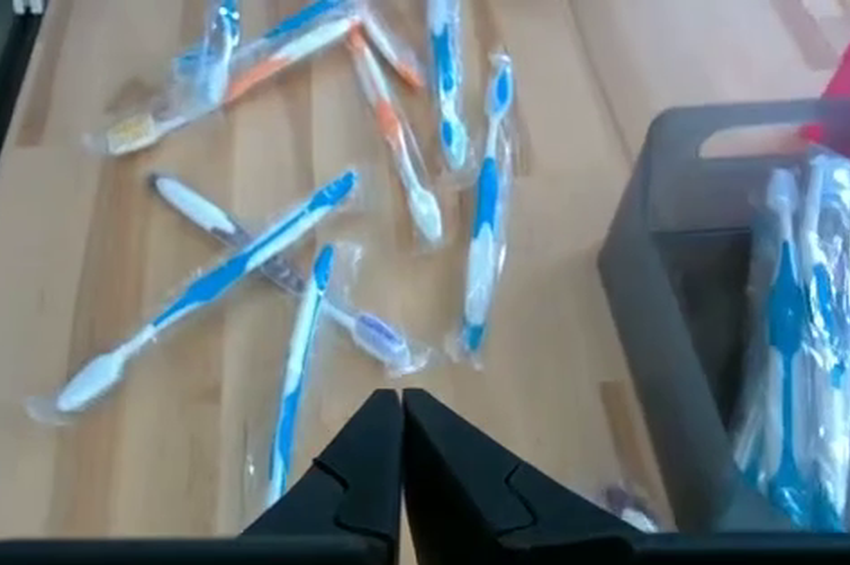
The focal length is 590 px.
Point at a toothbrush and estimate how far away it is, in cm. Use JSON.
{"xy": [99, 375], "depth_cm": 26.5}
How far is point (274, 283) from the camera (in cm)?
30.1
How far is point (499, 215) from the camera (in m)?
0.32
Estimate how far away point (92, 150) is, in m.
0.34
